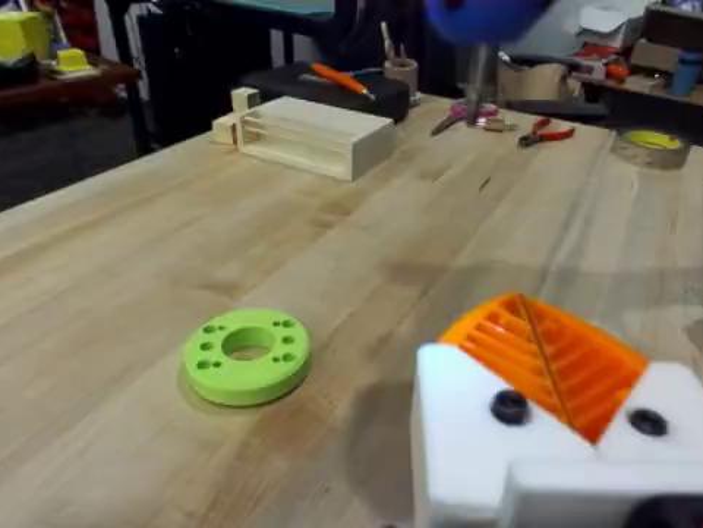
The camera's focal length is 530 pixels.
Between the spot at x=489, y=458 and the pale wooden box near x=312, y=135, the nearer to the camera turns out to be the spot at x=489, y=458.
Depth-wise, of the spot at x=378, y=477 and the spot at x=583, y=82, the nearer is the spot at x=378, y=477.
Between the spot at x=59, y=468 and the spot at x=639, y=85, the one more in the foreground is the spot at x=59, y=468.
